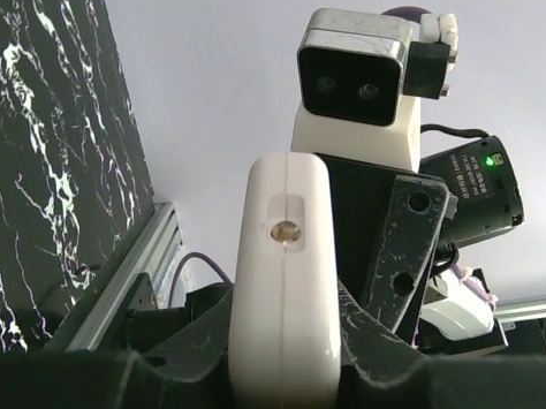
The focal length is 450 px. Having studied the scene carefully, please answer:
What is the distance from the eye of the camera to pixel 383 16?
17.6 cm

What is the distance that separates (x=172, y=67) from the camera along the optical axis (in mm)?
674

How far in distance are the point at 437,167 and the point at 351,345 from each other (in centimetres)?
19.9

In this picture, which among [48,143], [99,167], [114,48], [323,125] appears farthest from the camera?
[114,48]

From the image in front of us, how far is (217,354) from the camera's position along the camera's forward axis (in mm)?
79

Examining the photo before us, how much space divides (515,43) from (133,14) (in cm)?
55.6

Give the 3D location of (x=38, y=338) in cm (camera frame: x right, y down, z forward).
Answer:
(-17.7, 10.1, 34.1)

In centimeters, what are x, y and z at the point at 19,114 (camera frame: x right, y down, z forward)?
(-19.8, -7.0, 36.0)

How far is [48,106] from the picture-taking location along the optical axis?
1.337 feet

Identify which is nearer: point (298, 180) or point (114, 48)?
point (298, 180)

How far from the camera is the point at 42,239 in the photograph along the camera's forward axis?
0.366 metres

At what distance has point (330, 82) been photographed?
0.611 feet

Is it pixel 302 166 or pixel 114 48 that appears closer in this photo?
pixel 302 166

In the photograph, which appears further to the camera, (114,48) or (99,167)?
(114,48)

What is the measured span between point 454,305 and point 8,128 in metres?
0.390

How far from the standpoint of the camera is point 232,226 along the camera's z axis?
0.780 metres

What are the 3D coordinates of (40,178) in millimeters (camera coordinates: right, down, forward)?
(-191, -22, 378)

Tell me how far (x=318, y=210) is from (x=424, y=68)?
0.113 m

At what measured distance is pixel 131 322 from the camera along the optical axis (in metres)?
0.478

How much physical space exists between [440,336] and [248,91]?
1.455ft

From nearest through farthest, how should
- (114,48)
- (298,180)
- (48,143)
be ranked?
(298,180)
(48,143)
(114,48)

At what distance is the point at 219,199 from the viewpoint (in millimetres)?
760

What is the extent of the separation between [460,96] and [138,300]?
552 mm
